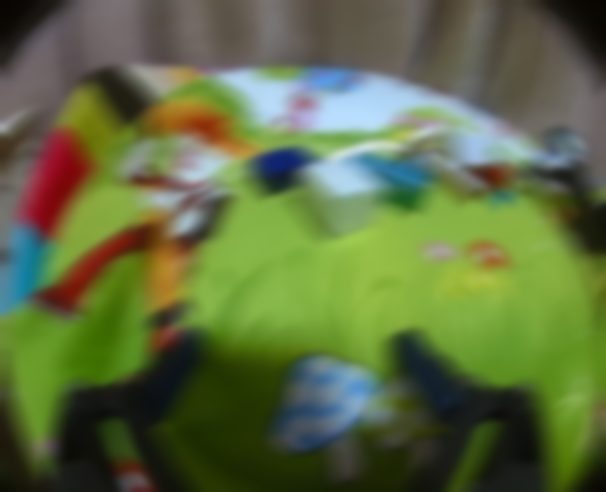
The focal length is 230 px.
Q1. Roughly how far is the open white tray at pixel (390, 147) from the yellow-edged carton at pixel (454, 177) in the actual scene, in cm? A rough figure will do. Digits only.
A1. 8

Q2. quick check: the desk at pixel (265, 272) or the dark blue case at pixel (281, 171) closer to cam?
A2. desk

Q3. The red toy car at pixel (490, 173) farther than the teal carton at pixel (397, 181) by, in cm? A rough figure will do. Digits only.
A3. 3

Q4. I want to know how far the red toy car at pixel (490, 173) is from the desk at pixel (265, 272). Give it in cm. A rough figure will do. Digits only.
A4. 27

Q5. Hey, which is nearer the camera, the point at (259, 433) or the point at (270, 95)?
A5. point at (259, 433)

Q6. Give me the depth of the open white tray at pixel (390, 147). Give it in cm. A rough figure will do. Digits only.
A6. 19

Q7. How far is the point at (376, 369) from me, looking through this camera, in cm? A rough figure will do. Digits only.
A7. 10

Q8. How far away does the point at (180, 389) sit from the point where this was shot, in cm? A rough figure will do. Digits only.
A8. 8

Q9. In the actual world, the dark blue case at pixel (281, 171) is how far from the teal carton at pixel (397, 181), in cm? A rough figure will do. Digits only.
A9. 9

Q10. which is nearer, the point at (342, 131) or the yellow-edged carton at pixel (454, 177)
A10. yellow-edged carton at pixel (454, 177)

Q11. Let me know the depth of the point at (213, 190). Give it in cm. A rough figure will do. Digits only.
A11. 19

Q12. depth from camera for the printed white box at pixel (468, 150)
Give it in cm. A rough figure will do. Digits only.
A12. 20

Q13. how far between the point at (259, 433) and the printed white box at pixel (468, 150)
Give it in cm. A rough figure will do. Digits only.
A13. 32

